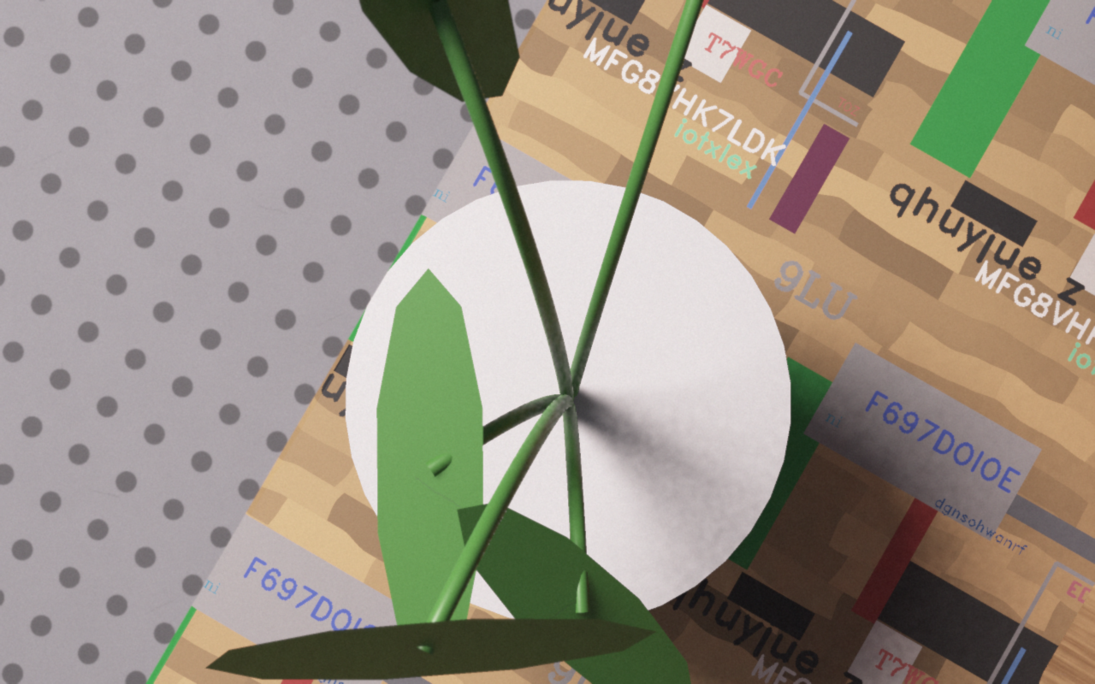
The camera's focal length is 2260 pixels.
<question>How far is pixel (698, 150) from where the picture was taken?</question>
<answer>77.5 centimetres</answer>
<question>How long would a straight line from pixel (698, 150) to pixel (62, 436) be?</question>
<answer>69.8 centimetres</answer>
<question>Estimate the distance between the camera and pixel (1062, 280).</question>
<answer>77.1 centimetres</answer>
